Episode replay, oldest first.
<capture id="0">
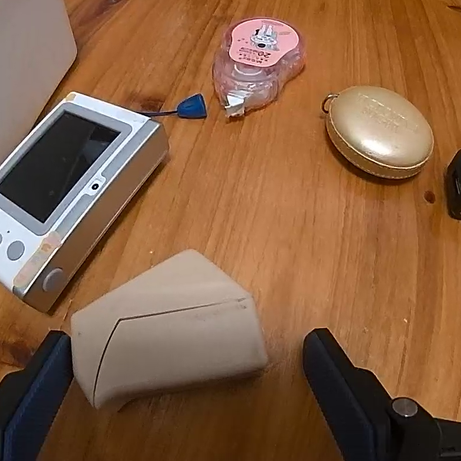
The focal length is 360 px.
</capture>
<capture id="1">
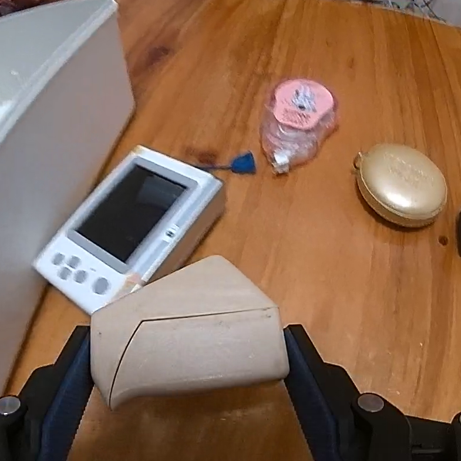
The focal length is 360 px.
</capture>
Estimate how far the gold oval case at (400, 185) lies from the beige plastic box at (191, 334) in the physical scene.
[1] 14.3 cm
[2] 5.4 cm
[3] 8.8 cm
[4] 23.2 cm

[1] 14.3 cm

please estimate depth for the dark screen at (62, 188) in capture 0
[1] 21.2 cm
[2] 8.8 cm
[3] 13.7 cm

[3] 13.7 cm

